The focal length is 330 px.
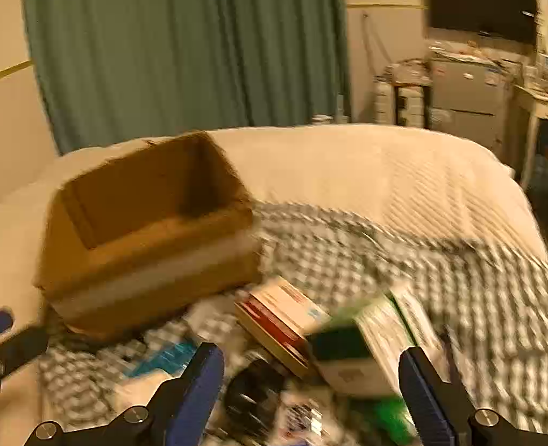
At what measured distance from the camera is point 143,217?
57.0 centimetres

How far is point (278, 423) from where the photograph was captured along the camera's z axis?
28.4 centimetres

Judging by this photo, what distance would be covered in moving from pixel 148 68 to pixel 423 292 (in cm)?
180.6

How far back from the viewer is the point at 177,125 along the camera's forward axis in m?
1.953

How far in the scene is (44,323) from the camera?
0.399 m

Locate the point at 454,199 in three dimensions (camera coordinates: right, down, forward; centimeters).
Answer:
(28.6, -4.4, 47.5)

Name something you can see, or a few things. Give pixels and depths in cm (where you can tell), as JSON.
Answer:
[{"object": "dark TV", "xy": [482, 4], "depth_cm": 145.4}, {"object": "cardboard box", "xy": [140, 246]}, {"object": "checked cloth", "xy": [500, 290], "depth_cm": 34.2}, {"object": "teal curtain", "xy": [184, 20], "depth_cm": 184.6}]

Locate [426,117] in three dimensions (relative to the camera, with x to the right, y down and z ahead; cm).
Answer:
(87.3, -64.6, 175.0)

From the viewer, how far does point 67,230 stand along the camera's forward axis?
1.516ft

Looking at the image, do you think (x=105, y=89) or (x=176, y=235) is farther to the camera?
(x=105, y=89)

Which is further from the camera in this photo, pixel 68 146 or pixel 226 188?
pixel 68 146

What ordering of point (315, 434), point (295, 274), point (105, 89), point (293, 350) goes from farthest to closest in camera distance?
point (105, 89), point (295, 274), point (293, 350), point (315, 434)

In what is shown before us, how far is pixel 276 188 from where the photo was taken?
1.939 ft

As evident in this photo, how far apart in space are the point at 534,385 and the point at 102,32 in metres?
1.877

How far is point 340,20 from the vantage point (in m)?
1.948

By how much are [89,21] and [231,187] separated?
4.708ft

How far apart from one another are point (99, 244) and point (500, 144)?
2.210 metres

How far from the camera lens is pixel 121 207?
53.9cm
